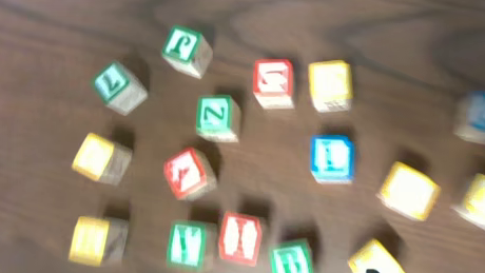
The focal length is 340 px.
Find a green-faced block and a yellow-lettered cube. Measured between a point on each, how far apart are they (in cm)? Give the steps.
Green-faced block: at (289, 256), depth ≈ 26.5 cm
Yellow-lettered cube: at (408, 193), depth ≈ 26.1 cm
Gap in the image plane ≈ 10.3 cm
Depth gap = 26.5 - 26.1 = 0.4 cm
Total distance = √(gap in the image plane² + depth gap²) = √(10.3² + 0.4²) = 10.3 cm
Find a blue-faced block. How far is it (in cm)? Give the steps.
Pixel: (331, 147)
Edge pixels: (332, 135), (332, 182)
Span in the image = 182 - 135 = 47 px
True span ≈ 3.8 cm
Depth = focal length · true span / span in the image = 340 · 3.8 / 47 = 27.5 cm
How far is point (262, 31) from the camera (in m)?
0.325
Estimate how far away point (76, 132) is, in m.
0.334
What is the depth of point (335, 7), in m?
0.319
